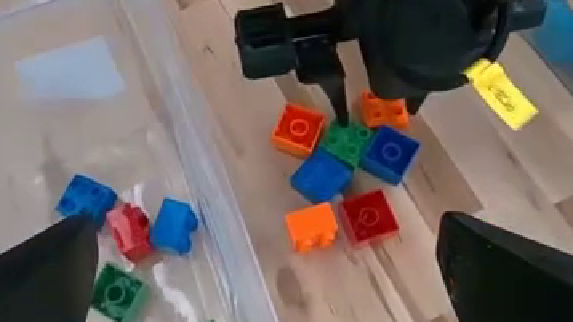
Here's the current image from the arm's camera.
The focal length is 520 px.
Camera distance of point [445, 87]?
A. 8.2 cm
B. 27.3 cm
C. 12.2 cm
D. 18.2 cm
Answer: B
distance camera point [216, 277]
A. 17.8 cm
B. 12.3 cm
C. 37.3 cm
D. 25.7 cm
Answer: C
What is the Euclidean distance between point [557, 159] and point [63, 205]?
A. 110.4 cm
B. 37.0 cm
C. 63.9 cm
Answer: B
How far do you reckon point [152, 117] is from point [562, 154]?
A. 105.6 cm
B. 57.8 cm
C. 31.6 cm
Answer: C
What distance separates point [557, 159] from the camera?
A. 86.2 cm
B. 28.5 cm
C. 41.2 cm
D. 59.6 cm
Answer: C
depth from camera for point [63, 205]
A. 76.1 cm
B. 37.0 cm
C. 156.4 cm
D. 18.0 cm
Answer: B
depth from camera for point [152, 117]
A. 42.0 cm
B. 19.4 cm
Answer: A
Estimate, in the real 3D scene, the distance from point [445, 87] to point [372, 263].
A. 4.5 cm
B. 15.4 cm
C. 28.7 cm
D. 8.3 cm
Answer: B
